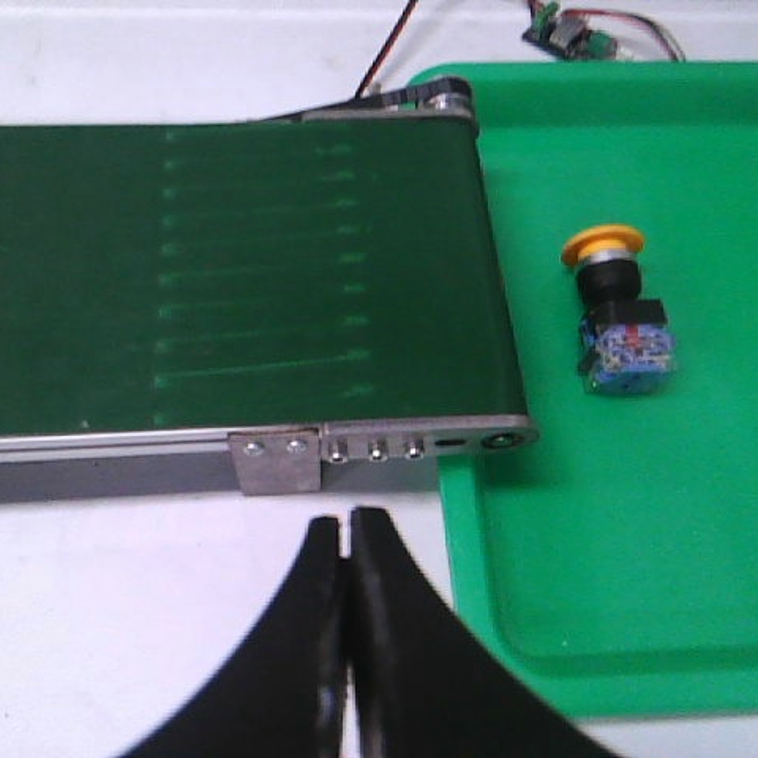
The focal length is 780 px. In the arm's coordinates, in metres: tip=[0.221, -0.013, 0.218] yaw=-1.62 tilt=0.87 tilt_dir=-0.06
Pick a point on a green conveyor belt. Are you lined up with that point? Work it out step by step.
Green conveyor belt: pixel (158, 283)
Spot straight below the gripper: (359, 712)
Error right in the image ≈ -0.075 m
Error up in the image ≈ 0.147 m
Image right, in the arm's axes = (cos(yaw), sin(yaw)) = (cos(-1.62), sin(-1.62)) = (-0.049, -0.999)
Image up, in the arm's axes = (-sin(yaw), cos(yaw)) = (0.999, -0.049)
Move = error right · image right + error up · image up = -0.075 · (-0.049, -0.999) + 0.147 · (0.999, -0.049) = (0.151, 0.068) m
New position = tip + move = (0.221, -0.013) + (0.151, 0.068) = (0.372, 0.055) m
Distance to move = √(0.151² + 0.068²) = 0.166 m
Lined up (within 0.02 m)? 0.166 ≥ 0.02, so no
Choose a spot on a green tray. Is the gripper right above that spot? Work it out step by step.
Green tray: pixel (728, 523)
Spot straight below the gripper: (359, 712)
Error right in the image ≈ 0.160 m
Error up in the image ≈ 0.072 m
Image right, in the arm's axes = (cos(yaw), sin(yaw)) = (cos(-1.62), sin(-1.62)) = (-0.049, -0.999)
Image up, in the arm's axes = (-sin(yaw), cos(yaw)) = (0.999, -0.049)
Move = error right · image right + error up · image up = 0.160 · (-0.049, -0.999) + 0.072 · (0.999, -0.049) = (0.064, -0.163) m
New position = tip + move = (0.221, -0.013) + (0.064, -0.163) = (0.285, -0.176) m
Distance to move = √(0.064² + (-0.163)²) = 0.175 m
Lined up (within 0.02 m)? 0.175 ≥ 0.02, so no
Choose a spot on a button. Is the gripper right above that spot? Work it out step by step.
Button: pixel (615, 308)
Spot straight below the gripper: (359, 712)
Error right in the image ≈ 0.118 m
Error up in the image ≈ 0.161 m
Image right, in the arm's axes = (cos(yaw), sin(yaw)) = (cos(-1.62), sin(-1.62)) = (-0.049, -0.999)
Image up, in the arm's axes = (-sin(yaw), cos(yaw)) = (0.999, -0.049)
Move = error right · image right + error up · image up = 0.118 · (-0.049, -0.999) + 0.161 · (0.999, -0.049) = (0.155, -0.126) m
New position = tip + move = (0.221, -0.013) + (0.155, -0.126) = (0.376, -0.139) m
Distance to move = √(0.155² + (-0.126)²) = 0.200 m
Lined up (within 0.02 m)? 0.200 ≥ 0.02, so no
